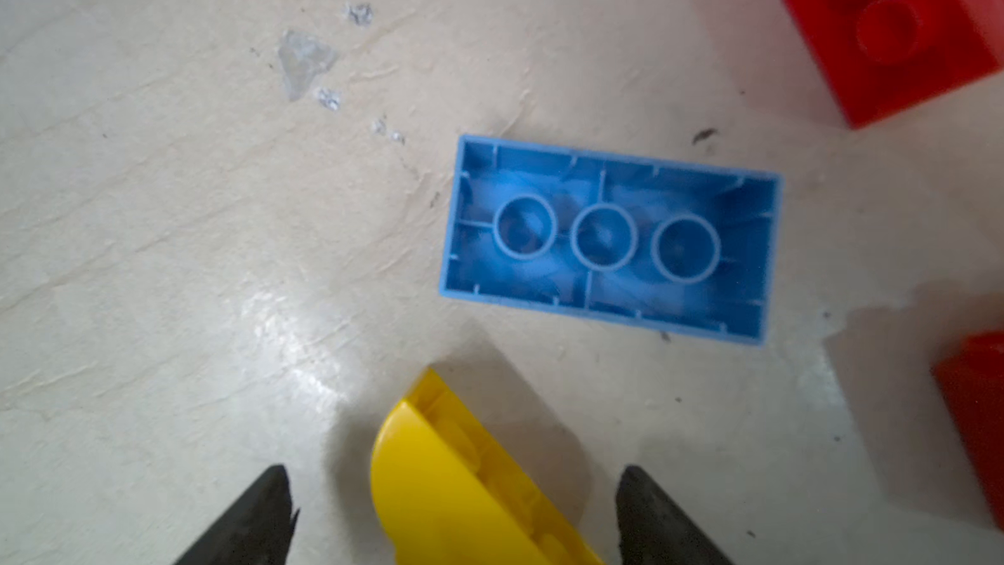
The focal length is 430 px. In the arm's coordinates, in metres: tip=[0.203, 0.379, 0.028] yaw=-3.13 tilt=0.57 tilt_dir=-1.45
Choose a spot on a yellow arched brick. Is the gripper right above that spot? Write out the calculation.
Yellow arched brick: at (478, 529)
Going straight down, the gripper lands at: (456, 505)
Gap right in the image ≈ 0.005 m
Gap up in the image ≈ 0.001 m
Image right, in the arm's axes = (cos(yaw), sin(yaw)) = (cos(-3.13), sin(-3.13)) = (-1.000, -0.012)
Image up, in the arm's axes = (-sin(yaw), cos(yaw)) = (0.012, -1.000)
Move = gap right × image right + gap up × image up = 0.005 × (-1.000, -0.012) + 0.001 × (0.012, -1.000) = (-0.005, -0.001) m
New position = tip + move = (0.203, 0.379) + (-0.005, -0.001) = (0.198, 0.378) m
Length of the move = √((-0.005)² + (-0.001)²) = 0.005 m
Lined up (within 0.02 m)? 0.005 < 0.02, so yes
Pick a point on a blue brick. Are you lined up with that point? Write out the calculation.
Blue brick: at (611, 239)
Going straight down, the gripper lands at: (456, 505)
Gap right in the image ≈ 0.035 m
Gap up in the image ≈ 0.055 m
Image right, in the arm's axes = (cos(yaw), sin(yaw)) = (cos(-3.13), sin(-3.13)) = (-1.000, -0.012)
Image up, in the arm's axes = (-sin(yaw), cos(yaw)) = (0.012, -1.000)
Move = gap right × image right + gap up × image up = 0.035 × (-1.000, -0.012) + 0.055 × (0.012, -1.000) = (-0.034, -0.055) m
New position = tip + move = (0.203, 0.379) + (-0.034, -0.055) = (0.169, 0.324) m
Length of the move = √((-0.034)² + (-0.055)²) = 0.065 m
Lined up (within 0.02 m)? 0.065 ≥ 0.02, so no
